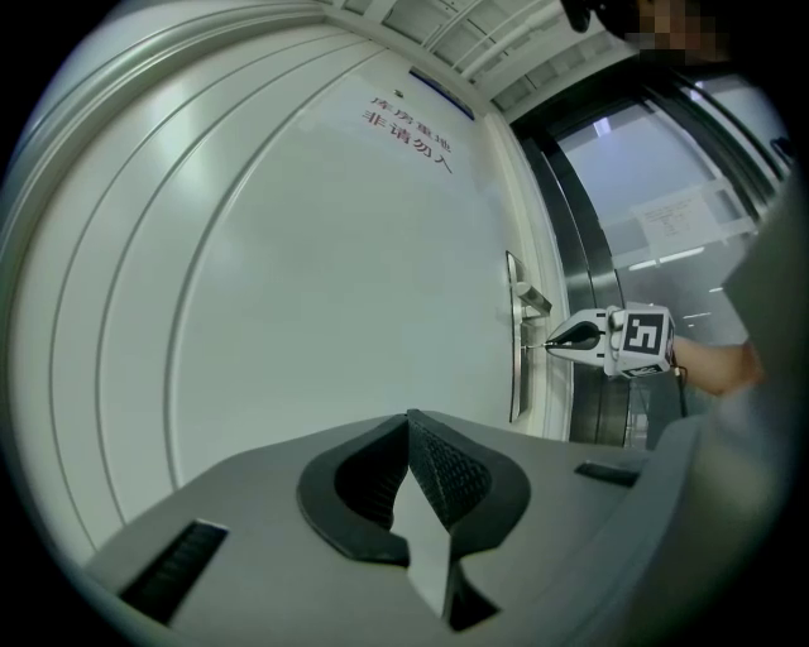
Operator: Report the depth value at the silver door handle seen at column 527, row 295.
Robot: About 0.243 m
